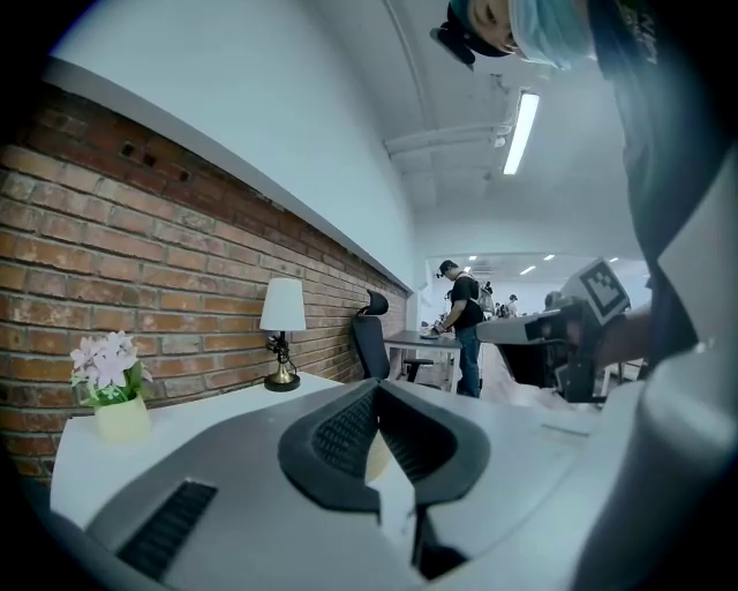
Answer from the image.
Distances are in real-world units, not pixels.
Q1. The point at column 243, row 152 and the point at column 503, row 186: distance?
A1. 3.80 metres.

Q2. I want to know how far the point at column 503, row 186 is from the camera.
A2. 2.44 metres.

Q3. For the log: distance between the point at column 495, row 208 and the point at column 366, row 169?
A3. 2.80 metres.

